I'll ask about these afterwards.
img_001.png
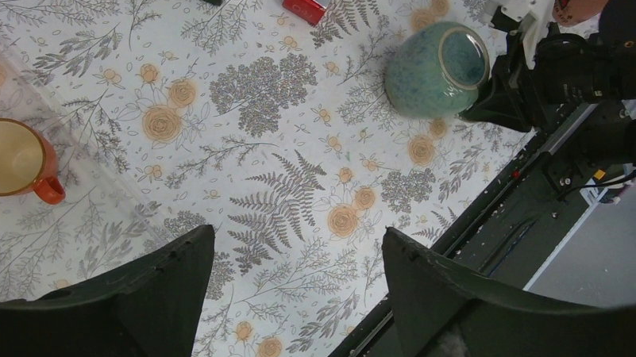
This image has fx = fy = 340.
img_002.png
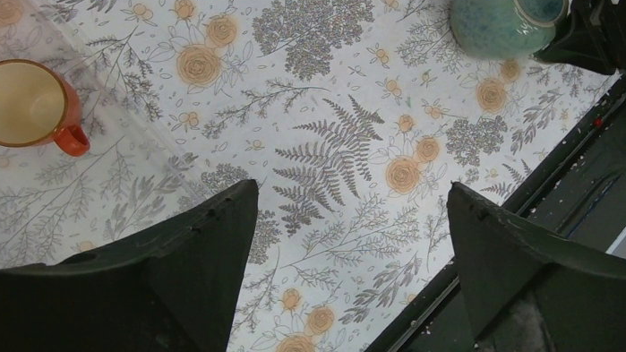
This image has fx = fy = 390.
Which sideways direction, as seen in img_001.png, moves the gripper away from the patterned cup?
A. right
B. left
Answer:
B.
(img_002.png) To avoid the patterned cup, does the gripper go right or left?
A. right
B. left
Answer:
B.
